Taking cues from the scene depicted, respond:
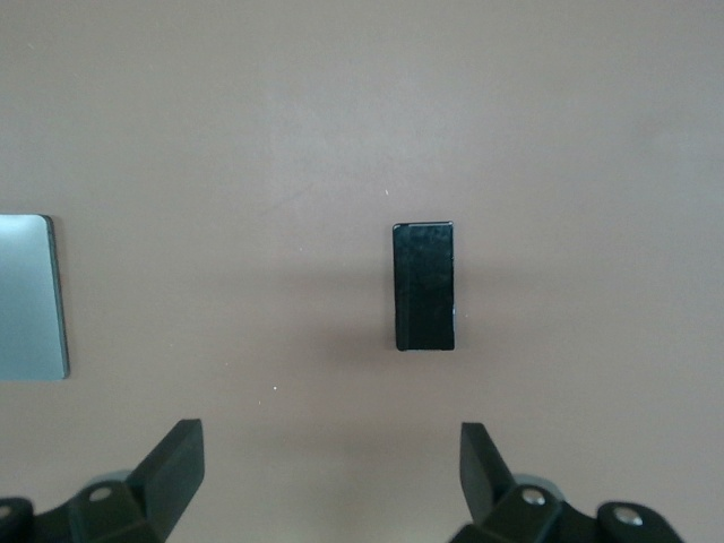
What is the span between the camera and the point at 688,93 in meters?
0.493

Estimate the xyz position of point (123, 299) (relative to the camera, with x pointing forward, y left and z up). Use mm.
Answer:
(545, 302, -33)

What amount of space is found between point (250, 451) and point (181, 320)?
0.640 feet

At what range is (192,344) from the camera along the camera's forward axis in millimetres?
553

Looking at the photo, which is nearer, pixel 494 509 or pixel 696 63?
pixel 494 509

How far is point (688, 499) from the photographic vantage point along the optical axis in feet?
1.873

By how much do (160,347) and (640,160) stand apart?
2.058 feet

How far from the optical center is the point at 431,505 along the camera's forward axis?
1.904 feet

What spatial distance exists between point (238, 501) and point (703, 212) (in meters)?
0.691

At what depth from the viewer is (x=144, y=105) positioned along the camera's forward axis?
0.508 m

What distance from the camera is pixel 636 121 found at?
49.9 centimetres

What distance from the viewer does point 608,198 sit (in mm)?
514

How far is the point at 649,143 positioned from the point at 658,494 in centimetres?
45.2

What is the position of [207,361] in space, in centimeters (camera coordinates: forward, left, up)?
(55.6, 20.0, -11.2)

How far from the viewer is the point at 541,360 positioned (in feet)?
1.794

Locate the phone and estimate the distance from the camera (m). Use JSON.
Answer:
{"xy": [423, 287], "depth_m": 0.531}

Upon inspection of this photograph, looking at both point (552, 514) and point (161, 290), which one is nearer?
point (552, 514)
